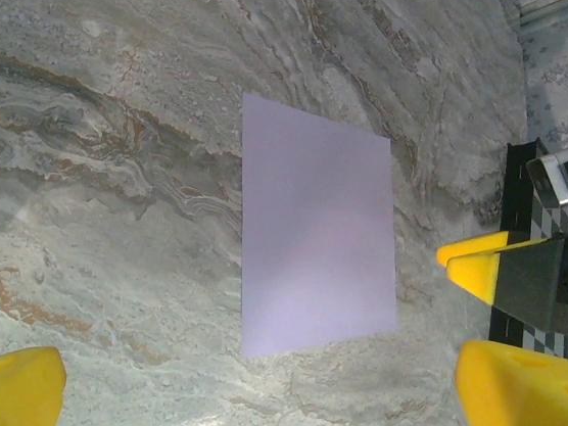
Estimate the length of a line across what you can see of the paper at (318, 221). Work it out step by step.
Physical size: about 19.7 cm
Endpoints: (318, 116), (318, 344)
Size in the image = 344 - 116 = 228 px
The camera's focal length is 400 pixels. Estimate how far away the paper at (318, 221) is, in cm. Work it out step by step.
Distance from the camera = focal length * physical size / size in the image = 400 * 19.7 / 228 = 34.6 cm
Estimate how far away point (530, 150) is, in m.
0.61
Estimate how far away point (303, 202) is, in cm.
33.6
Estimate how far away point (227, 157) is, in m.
0.29
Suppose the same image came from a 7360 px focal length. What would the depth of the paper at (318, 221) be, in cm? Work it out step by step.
Distance from the camera = focal length * physical size / size in the image = 7360 * 19.7 / 228 = 635.9 cm
